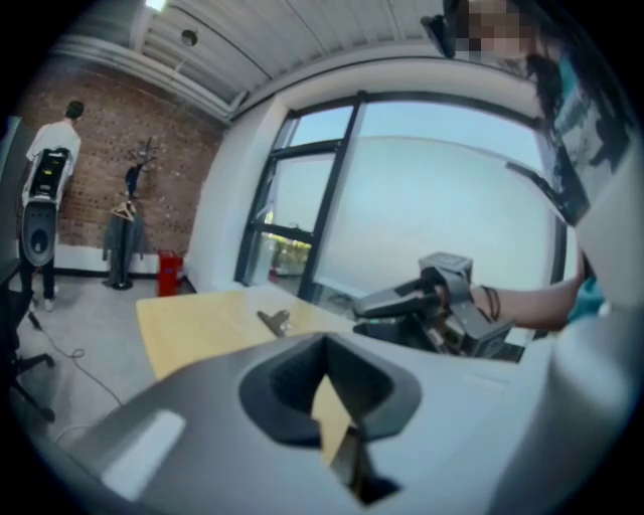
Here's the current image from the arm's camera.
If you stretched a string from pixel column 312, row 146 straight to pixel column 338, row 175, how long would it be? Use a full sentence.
The distance from pixel column 312, row 146 to pixel column 338, row 175 is 0.53 meters.
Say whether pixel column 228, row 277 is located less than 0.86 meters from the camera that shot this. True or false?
false
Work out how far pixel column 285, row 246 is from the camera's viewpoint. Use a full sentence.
Relative to the camera, pixel column 285, row 246 sits at a depth of 1.61 meters.
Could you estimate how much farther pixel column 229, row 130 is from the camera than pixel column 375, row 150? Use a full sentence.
How much farther pixel column 229, row 130 is than pixel column 375, row 150 from the camera: 0.77 meters.
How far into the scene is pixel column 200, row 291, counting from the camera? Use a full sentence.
The camera is separated from pixel column 200, row 291 by 1.58 meters.
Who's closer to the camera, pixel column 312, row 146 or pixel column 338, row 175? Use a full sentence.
Of pixel column 338, row 175 and pixel column 312, row 146, the one nearer the lens is pixel column 338, row 175.
